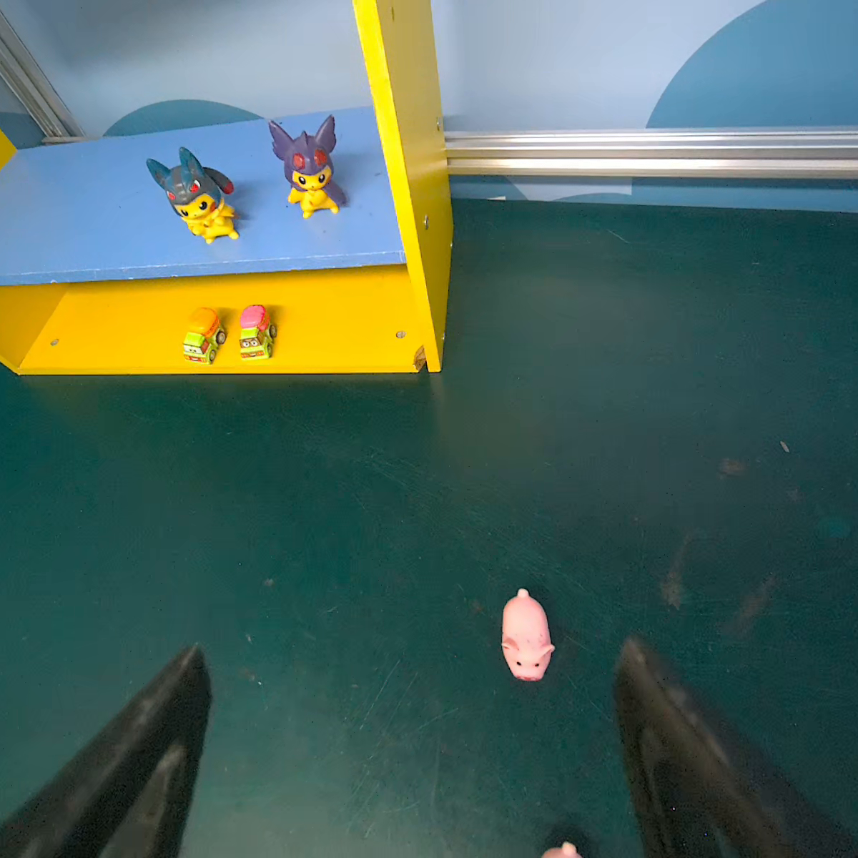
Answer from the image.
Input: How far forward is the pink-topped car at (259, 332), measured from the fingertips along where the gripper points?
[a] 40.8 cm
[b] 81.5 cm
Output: a
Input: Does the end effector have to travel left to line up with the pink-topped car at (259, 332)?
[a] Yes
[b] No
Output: a
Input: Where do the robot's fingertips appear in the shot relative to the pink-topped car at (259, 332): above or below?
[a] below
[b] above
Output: a
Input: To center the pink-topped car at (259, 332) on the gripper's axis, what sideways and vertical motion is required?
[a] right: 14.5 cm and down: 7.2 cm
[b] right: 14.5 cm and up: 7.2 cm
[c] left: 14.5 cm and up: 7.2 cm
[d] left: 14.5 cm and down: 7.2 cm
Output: d
